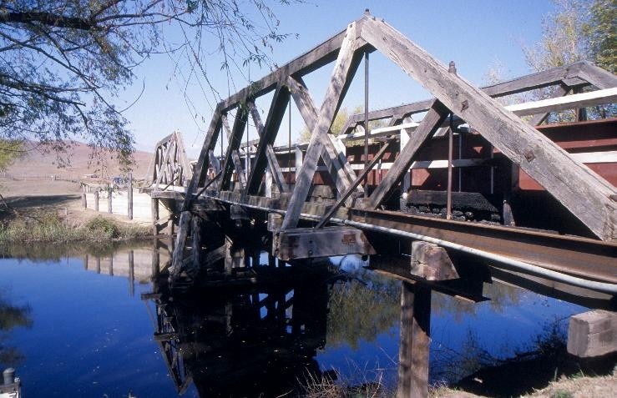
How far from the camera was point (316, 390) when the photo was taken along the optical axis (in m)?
6.56

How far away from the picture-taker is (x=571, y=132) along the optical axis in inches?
133

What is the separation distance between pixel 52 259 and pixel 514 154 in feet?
65.0

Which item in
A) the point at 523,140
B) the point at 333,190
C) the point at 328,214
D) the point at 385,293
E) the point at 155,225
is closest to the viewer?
the point at 523,140

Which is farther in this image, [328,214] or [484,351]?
[484,351]

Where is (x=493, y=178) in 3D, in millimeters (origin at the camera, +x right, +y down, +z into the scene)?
(1578, -171, 3715)

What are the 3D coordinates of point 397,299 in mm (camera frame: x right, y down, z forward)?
(2445, 2768, 12000)

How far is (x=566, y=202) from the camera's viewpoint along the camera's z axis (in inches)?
94.2

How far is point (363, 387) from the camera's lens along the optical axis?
636 cm

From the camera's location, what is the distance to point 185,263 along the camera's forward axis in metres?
12.0

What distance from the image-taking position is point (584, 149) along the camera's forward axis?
3.28 meters

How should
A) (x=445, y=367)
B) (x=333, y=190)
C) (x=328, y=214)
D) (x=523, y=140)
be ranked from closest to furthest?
(x=523, y=140), (x=328, y=214), (x=333, y=190), (x=445, y=367)

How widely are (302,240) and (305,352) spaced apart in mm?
5423

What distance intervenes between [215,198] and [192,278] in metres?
2.93

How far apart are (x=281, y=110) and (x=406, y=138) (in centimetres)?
196

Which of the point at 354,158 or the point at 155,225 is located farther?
the point at 155,225

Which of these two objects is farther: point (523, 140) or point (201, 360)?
point (201, 360)

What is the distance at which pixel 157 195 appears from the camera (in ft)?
47.6

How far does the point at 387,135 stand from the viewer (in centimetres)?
541

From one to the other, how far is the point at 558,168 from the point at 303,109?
10.1 ft

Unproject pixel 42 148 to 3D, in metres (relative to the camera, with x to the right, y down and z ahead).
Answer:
(-4.46, -0.84, 7.28)

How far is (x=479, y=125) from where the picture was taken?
9.62ft

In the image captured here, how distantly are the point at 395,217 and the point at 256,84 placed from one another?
10.2ft
